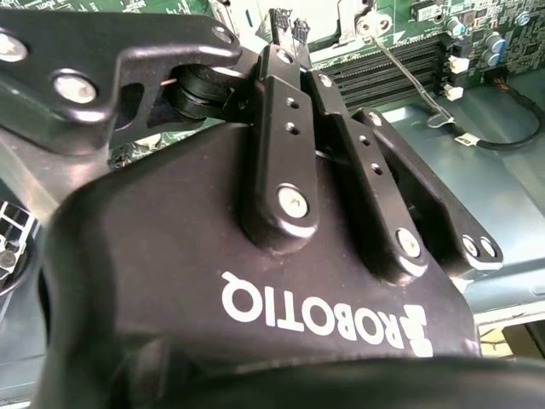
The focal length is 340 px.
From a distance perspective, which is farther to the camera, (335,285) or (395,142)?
(395,142)

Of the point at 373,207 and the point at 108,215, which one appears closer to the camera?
the point at 108,215

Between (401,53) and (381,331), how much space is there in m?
0.187

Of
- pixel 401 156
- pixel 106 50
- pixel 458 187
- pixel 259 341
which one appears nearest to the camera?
pixel 259 341

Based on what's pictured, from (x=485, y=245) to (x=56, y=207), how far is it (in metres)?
0.115

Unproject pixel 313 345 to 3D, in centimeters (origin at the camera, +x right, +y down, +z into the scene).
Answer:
(0.8, 2.7, 6.3)

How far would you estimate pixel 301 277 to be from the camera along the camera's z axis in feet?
0.231

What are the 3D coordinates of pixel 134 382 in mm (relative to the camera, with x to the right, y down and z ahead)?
(-20, 26, 48)

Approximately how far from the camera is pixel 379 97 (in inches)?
9.05

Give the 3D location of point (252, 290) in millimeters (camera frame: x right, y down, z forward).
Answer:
(-3, 16, 64)

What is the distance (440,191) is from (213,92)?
0.274 ft

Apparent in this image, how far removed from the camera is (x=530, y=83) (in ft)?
0.719

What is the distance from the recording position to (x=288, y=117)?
94mm

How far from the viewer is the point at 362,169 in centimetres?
9.2

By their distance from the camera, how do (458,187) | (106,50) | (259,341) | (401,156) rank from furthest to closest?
(458,187) > (401,156) > (106,50) > (259,341)

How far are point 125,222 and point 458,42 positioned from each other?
0.210 meters

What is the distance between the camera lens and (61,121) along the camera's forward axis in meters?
0.066

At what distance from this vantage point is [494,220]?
17.7 cm

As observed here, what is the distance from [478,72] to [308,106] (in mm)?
181

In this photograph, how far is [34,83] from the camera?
0.215 feet

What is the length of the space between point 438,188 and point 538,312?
3.59 inches

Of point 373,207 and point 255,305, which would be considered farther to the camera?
point 373,207

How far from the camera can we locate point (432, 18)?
19.2 centimetres
